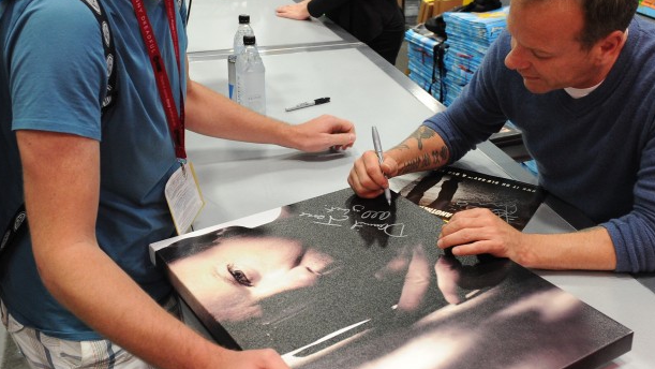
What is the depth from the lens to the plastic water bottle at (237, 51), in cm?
211.1
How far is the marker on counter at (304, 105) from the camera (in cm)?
219.7
